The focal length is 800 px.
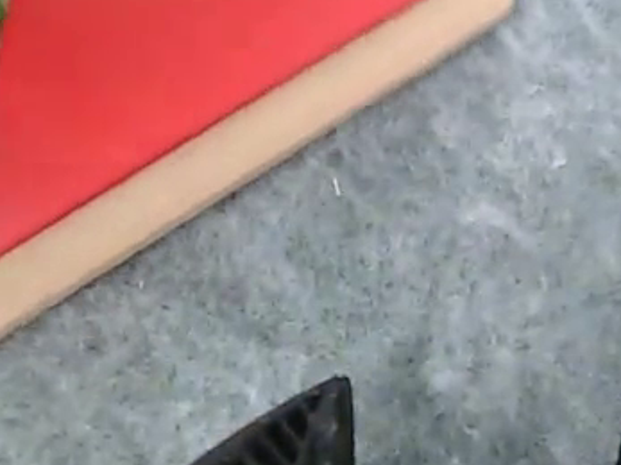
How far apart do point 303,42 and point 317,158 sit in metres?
0.021

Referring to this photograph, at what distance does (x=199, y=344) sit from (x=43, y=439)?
0.098 feet

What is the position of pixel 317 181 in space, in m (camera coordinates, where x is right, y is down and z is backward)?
(0.001, -0.009, -0.150)

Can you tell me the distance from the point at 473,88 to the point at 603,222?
0.036 meters

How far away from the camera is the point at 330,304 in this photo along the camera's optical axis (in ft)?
0.484

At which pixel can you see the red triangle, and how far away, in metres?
(142, 43), 0.141 metres

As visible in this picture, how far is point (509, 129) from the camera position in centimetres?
15.2

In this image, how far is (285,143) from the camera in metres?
0.141

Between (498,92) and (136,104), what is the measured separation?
66 millimetres

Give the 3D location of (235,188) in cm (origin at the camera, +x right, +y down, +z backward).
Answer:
(-1.3, -0.8, -14.3)

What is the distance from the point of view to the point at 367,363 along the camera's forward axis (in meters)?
0.147

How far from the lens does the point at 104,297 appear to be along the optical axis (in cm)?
14.6

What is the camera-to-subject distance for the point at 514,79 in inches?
6.05

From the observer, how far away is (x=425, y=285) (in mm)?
149

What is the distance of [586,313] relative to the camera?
149mm
